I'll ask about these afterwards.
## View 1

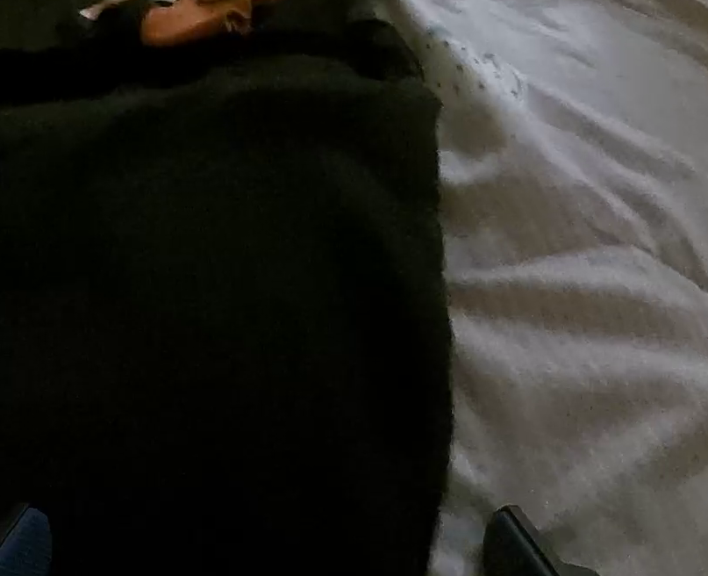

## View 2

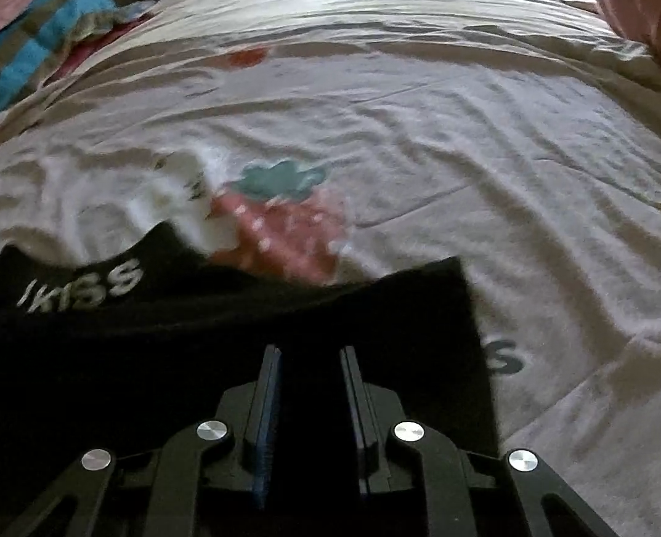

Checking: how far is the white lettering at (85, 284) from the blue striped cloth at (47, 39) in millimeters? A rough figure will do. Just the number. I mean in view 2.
629
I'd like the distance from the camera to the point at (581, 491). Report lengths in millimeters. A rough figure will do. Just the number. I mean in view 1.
112
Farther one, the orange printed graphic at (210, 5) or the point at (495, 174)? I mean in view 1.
orange printed graphic at (210, 5)
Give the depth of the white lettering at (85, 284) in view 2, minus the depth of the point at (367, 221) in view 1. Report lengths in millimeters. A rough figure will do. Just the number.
26
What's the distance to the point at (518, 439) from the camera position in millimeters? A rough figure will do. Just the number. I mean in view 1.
121
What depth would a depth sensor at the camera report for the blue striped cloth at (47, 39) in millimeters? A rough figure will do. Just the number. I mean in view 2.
443
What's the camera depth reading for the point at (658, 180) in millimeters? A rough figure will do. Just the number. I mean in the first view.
179
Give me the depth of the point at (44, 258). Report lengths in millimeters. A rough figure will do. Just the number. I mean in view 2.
205
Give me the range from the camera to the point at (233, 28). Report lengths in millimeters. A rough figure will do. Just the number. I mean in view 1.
239
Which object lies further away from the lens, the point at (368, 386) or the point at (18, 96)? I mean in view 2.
point at (18, 96)
